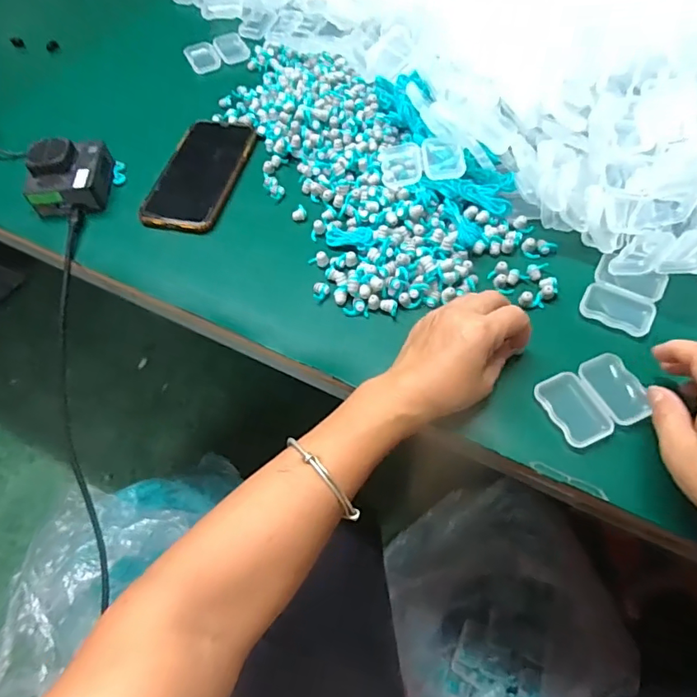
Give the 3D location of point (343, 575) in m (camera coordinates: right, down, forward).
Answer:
(-0.005, 0.248, 0.566)

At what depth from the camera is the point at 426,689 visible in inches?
26.49

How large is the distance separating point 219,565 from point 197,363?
1.030 m

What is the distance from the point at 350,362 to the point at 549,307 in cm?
17.8

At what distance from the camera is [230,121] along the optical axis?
0.591 meters

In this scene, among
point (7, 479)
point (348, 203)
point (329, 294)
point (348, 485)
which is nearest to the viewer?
point (348, 485)

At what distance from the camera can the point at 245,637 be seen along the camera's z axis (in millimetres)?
288

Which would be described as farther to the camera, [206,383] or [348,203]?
[206,383]

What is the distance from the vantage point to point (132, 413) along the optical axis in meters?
1.215

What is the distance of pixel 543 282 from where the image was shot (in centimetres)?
44.7

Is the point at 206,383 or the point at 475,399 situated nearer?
the point at 475,399

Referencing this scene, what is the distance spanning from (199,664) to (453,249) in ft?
1.185

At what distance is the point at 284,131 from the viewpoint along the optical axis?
55.4 centimetres

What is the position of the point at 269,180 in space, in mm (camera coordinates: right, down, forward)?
(-82, -174, 537)

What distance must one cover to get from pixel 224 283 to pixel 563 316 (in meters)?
0.303

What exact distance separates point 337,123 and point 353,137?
24 millimetres

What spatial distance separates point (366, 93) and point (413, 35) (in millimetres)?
86

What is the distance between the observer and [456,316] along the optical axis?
372mm

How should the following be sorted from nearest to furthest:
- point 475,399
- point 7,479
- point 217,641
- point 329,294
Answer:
point 217,641 < point 475,399 < point 329,294 < point 7,479

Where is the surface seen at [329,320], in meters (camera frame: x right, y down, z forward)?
(-0.016, -0.024, 0.454)

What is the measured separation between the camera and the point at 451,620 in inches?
27.95

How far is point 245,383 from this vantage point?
120.3 cm

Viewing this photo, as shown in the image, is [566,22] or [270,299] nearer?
[270,299]
